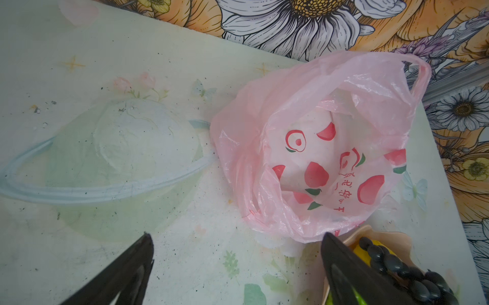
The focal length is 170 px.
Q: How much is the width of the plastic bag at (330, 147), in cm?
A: Roughly 22.5 centimetres.
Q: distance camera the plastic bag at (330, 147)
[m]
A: Roughly 0.373 metres.
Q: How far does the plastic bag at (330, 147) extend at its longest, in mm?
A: Roughly 323 millimetres.
